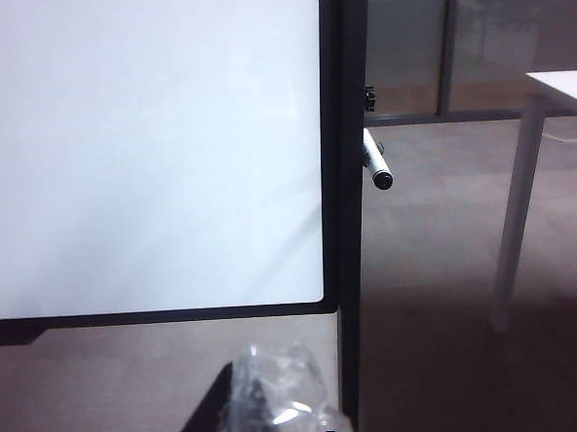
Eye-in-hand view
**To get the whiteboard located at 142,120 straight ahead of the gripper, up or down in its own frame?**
It's down.

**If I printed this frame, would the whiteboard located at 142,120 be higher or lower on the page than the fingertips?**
In the frame, the whiteboard located at 142,120 appears higher than the fingertips.

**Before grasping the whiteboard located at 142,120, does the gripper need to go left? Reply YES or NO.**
YES

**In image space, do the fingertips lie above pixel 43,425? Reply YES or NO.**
YES.

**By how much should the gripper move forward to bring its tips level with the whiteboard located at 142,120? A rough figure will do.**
About 0.31 meters, forward only.

